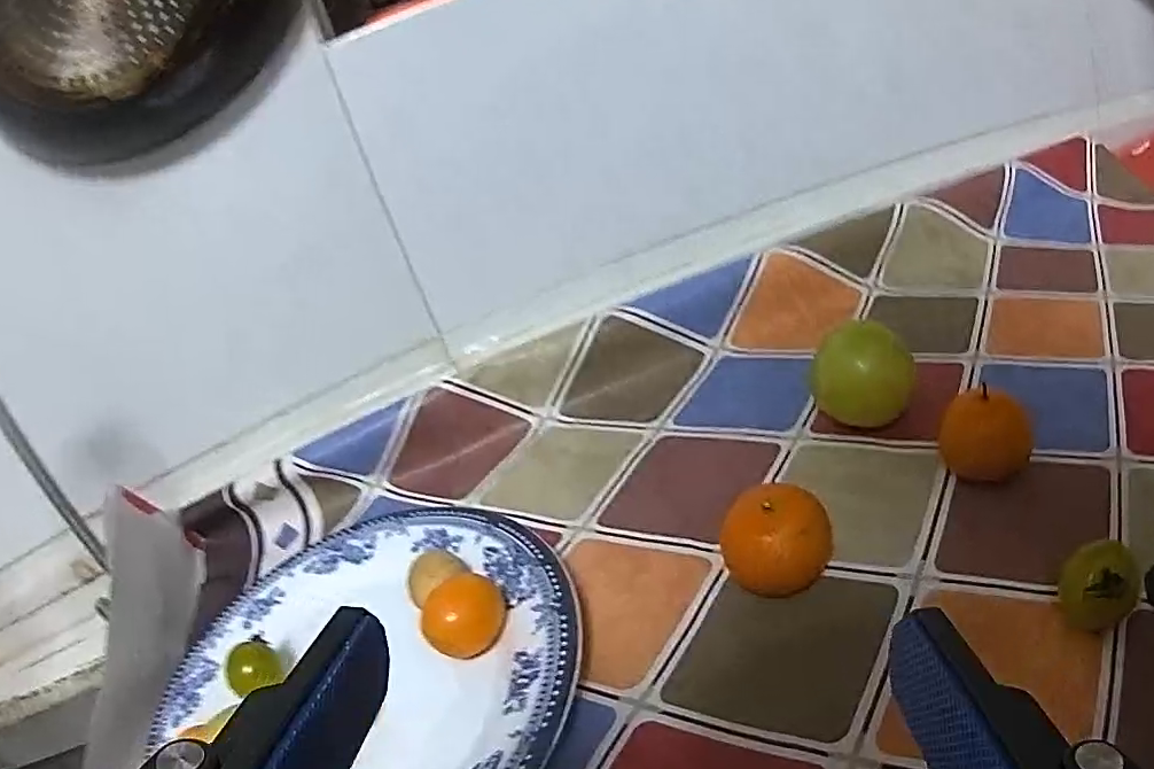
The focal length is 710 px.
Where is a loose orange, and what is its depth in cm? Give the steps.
Position in the image: (778, 538)
Opposite edges: (776, 482), (776, 598)
Apparent size = 598 - 482 = 116 px
Physical size: about 4.2 cm
Depth = focal length * physical size / apparent size = 710 * 4.2 / 116 = 25.7 cm
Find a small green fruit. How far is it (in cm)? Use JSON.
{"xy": [254, 665], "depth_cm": 26.6}
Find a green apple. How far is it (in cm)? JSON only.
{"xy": [860, 373], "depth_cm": 30.0}
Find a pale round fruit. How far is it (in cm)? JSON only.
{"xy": [436, 576], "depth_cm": 28.4}
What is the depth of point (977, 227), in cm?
43.8
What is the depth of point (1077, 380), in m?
0.299
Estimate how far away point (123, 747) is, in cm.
24.2
